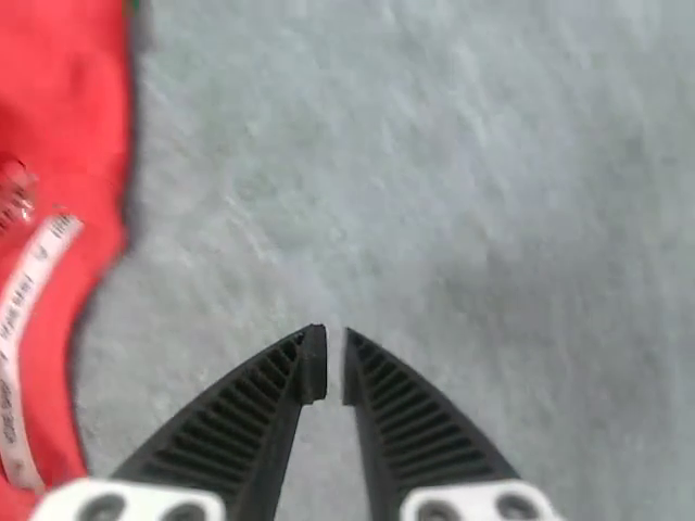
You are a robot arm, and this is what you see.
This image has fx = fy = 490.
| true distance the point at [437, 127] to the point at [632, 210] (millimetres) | 86 |
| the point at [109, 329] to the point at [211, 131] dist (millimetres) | 87 |
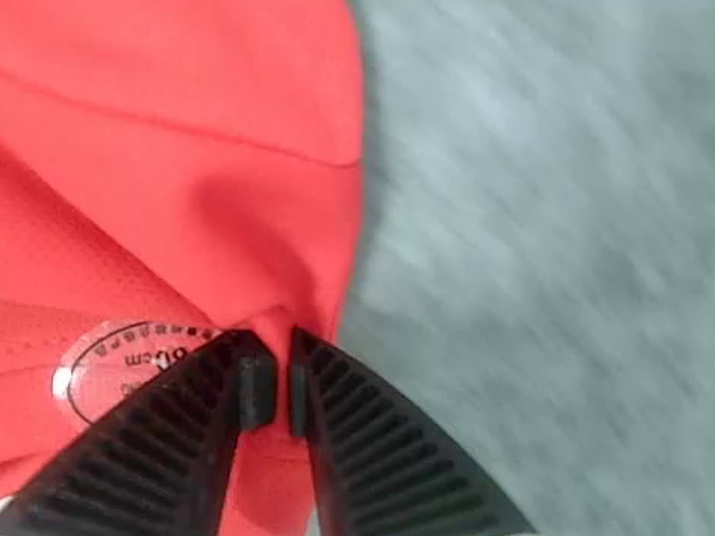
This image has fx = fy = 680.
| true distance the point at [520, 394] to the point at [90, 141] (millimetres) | 95 |
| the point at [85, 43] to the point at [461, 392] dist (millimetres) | 94 |
